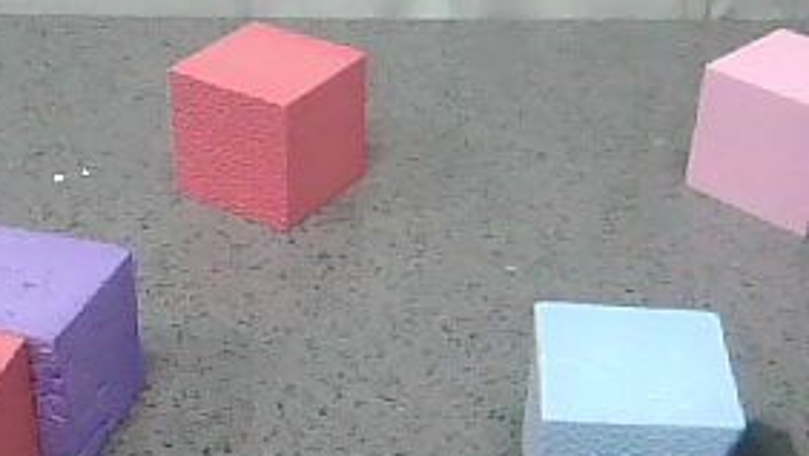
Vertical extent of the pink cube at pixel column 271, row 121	0.061 m
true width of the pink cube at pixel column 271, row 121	0.084 m
